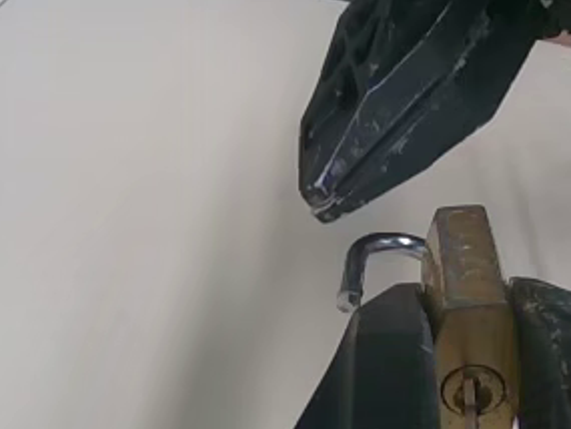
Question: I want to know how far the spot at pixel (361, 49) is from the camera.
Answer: approx. 14 centimeters

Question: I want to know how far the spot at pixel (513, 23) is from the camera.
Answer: approx. 15 centimeters

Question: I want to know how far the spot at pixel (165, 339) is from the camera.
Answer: approx. 28 centimeters

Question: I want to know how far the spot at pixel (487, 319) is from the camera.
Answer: approx. 9 centimeters

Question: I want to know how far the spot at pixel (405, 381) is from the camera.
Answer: approx. 7 centimeters

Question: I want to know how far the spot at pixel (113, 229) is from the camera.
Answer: approx. 32 centimeters

